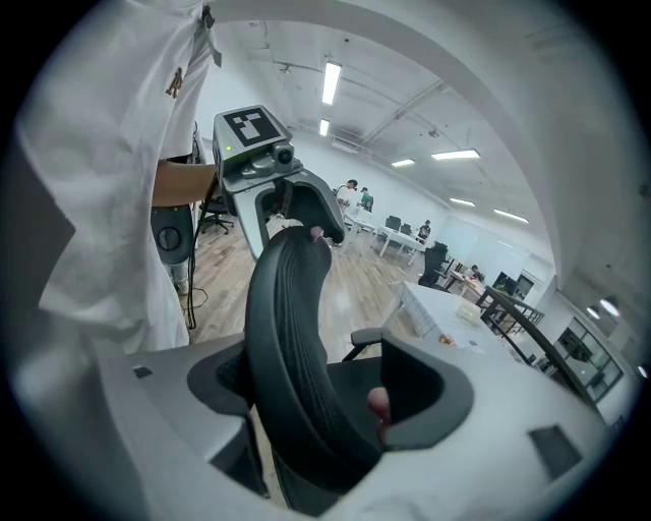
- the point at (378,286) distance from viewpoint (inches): 104.9
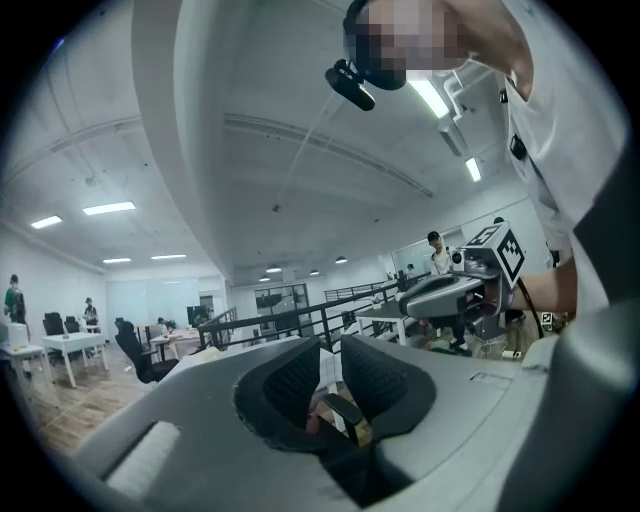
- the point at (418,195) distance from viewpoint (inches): 176.5
